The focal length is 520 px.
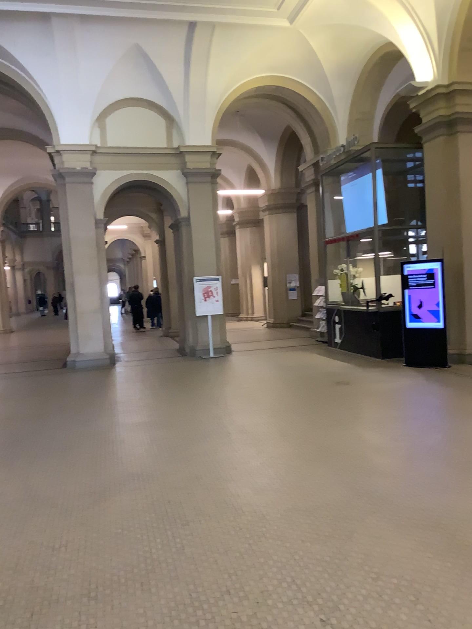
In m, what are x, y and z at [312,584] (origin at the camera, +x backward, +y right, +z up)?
(-2.70, 0.40, -1.44)

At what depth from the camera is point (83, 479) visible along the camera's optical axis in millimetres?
4387

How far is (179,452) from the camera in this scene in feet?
16.2

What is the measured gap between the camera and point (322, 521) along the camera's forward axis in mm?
3396

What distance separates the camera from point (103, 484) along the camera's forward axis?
4.26 meters

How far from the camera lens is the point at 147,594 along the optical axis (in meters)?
2.71

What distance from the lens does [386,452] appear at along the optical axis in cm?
457

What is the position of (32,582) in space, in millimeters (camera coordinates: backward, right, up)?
(-2881, -1123, -1521)

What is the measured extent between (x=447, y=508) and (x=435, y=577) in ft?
2.86

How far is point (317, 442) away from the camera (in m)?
4.94

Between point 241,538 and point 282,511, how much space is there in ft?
1.47

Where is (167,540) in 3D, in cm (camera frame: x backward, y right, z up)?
(-326, -42, -146)

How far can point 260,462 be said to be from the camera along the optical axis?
456 centimetres

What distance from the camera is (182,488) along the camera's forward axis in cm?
407
